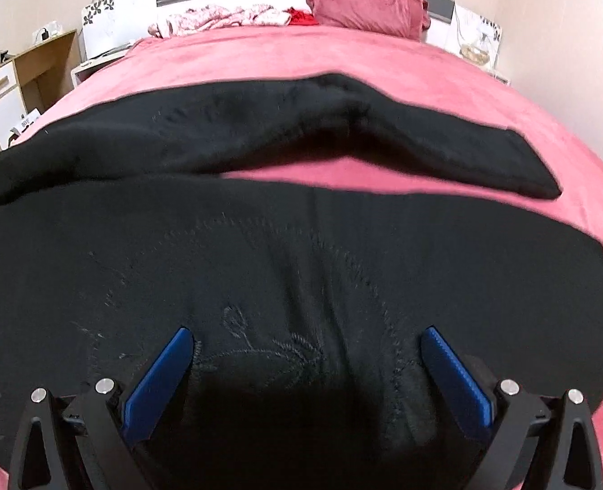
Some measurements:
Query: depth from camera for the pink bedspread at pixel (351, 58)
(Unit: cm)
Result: 44.1 centimeters
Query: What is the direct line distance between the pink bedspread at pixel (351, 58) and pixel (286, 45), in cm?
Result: 17.2 centimeters
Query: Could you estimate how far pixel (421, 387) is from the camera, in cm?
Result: 8.8 centimeters
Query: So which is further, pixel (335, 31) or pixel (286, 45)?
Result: pixel (335, 31)
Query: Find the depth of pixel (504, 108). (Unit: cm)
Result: 40.0 centimeters
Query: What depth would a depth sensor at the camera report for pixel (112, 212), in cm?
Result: 13.0 centimeters
